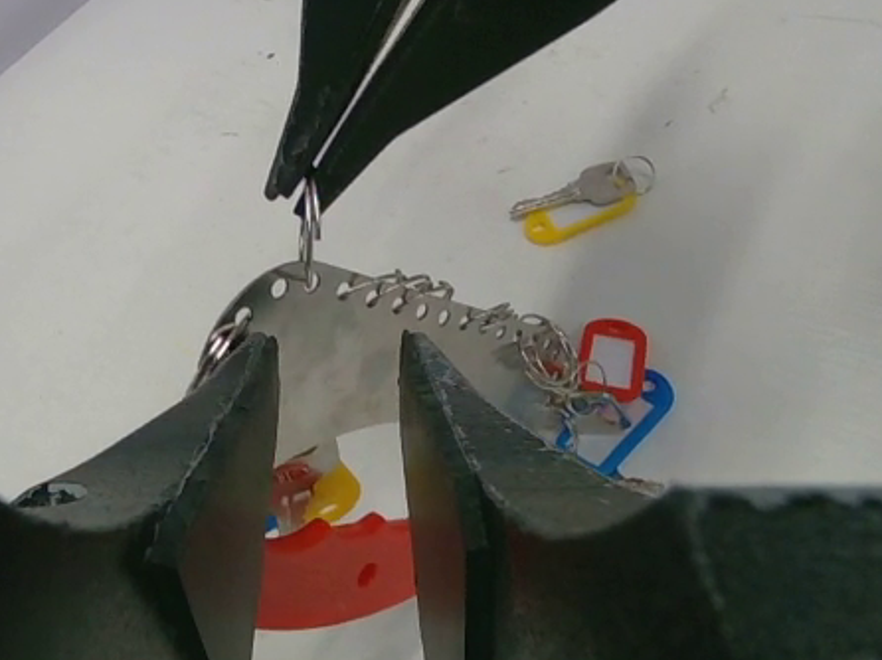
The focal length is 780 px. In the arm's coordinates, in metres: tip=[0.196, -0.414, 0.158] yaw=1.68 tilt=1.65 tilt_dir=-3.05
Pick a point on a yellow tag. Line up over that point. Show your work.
Yellow tag: at (337, 493)
Going straight down, the gripper lands at: (478, 606)
Gap right in the picture ~ -0.018 m
Gap up in the picture ~ -0.001 m
Picture right, in the arm's axes = (cos(yaw), sin(yaw)) = (cos(1.68), sin(1.68)) = (-0.109, 0.994)
Picture up, in the arm's axes = (-sin(yaw), cos(yaw)) = (-0.994, -0.109)
Move = gap right * picture right + gap up * picture up = -0.018 * (-0.109, 0.994) + (-0.001) * (-0.994, -0.109) = (0.003, -0.018) m
New position = tip + move = (0.196, -0.414) + (0.003, -0.018) = (0.199, -0.432) m
Distance to move = sqrt(0.003**2 + (-0.018)**2) = 0.018 m
Lined up before moving (within 0.02 m)? 0.018 < 0.02, so yes
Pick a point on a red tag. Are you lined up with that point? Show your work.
Red tag: at (614, 366)
Going straight down, the gripper lands at: (478, 606)
Gap right in the picture ~ 0.058 m
Gap up in the picture ~ 0.073 m
Picture right, in the arm's axes = (cos(yaw), sin(yaw)) = (cos(1.68), sin(1.68)) = (-0.109, 0.994)
Picture up, in the arm's axes = (-sin(yaw), cos(yaw)) = (-0.994, -0.109)
Move = gap right * picture right + gap up * picture up = 0.058 * (-0.109, 0.994) + 0.073 * (-0.994, -0.109) = (-0.079, 0.050) m
New position = tip + move = (0.196, -0.414) + (-0.079, 0.050) = (0.117, -0.364) m
Distance to move = sqrt((-0.079)**2 + 0.050**2) = 0.093 m
Lined up (within 0.02 m)? 0.093 >= 0.02, so no
